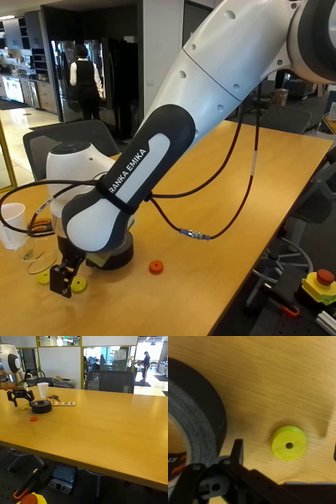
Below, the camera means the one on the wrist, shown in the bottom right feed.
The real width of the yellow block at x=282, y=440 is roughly 1.4 inches.
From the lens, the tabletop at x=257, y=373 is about 5.9 inches away.
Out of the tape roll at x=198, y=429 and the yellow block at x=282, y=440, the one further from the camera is the yellow block.
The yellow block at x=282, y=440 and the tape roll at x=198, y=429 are 3.2 inches apart.
